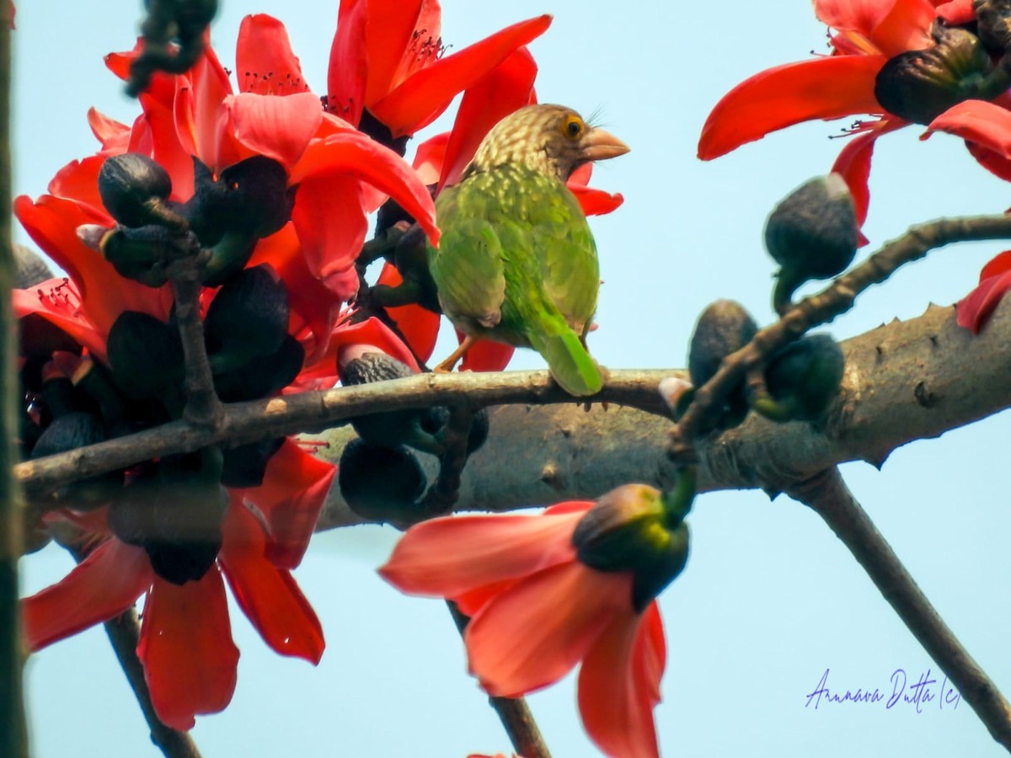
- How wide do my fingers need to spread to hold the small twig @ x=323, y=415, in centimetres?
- 1.6cm
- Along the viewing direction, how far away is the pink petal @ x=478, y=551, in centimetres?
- 98.2cm
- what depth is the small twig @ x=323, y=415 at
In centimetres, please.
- 107.9cm
